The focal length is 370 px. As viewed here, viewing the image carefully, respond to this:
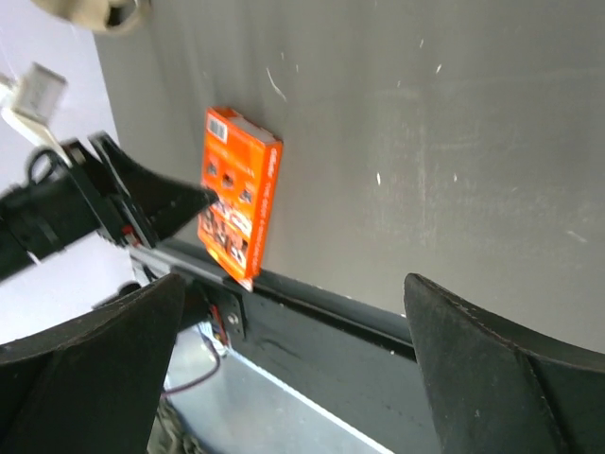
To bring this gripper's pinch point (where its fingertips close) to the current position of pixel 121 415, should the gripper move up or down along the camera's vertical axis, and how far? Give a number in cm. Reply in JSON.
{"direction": "down", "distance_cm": 2.9}

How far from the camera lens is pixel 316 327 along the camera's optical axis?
0.40 m

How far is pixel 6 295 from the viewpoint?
0.64 m

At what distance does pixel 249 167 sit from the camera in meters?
0.37

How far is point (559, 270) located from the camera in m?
0.22

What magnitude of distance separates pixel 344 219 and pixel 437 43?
6.11 inches

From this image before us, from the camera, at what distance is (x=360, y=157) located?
300 mm

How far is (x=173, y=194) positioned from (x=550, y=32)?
0.950 feet

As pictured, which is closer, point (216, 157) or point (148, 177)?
point (148, 177)

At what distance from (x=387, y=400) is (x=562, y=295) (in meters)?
0.19

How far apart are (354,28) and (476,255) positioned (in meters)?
0.19

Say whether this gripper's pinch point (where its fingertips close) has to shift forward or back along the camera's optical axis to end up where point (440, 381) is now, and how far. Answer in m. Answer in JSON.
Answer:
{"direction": "back", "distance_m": 0.037}

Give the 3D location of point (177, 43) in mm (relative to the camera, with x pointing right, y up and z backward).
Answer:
(-149, 223, -438)

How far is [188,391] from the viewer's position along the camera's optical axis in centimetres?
74.3

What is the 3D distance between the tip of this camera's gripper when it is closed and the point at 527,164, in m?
0.16

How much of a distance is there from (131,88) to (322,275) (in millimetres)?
424

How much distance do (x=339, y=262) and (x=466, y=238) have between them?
0.411 ft

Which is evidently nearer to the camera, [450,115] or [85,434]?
[85,434]

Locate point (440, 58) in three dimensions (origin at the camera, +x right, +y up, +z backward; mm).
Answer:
(88, 110, -235)

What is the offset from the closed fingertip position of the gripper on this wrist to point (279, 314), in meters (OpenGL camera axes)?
(-0.024, -0.081, -0.297)

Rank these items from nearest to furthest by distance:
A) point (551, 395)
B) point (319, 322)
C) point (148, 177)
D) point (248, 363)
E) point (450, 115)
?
point (551, 395)
point (450, 115)
point (148, 177)
point (319, 322)
point (248, 363)

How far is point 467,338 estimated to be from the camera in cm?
9.4

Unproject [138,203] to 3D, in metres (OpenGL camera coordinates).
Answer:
(-0.134, 0.022, -0.302)

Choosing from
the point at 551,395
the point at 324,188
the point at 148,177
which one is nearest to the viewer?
the point at 551,395

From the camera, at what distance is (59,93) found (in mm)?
287

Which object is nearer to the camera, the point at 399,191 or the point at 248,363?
the point at 399,191

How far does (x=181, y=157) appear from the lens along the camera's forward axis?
510 mm
